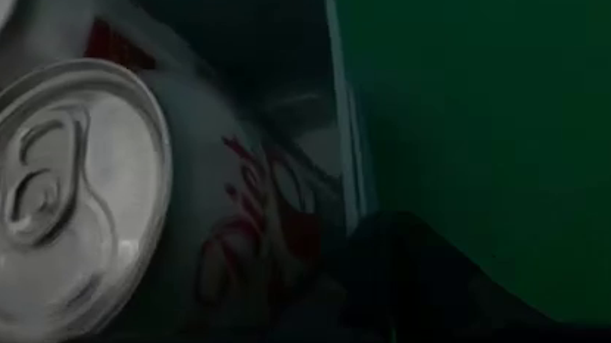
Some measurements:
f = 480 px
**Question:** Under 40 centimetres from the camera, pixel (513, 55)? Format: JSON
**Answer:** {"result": true}

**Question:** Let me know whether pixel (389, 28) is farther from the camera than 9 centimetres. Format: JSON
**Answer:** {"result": true}

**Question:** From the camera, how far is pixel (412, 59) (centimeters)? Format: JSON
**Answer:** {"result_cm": 21.0}

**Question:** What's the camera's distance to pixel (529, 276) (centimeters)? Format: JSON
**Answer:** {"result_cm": 16.8}

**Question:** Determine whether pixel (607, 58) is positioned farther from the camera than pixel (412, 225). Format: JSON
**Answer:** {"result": true}

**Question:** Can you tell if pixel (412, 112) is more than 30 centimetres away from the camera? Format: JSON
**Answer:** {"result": false}

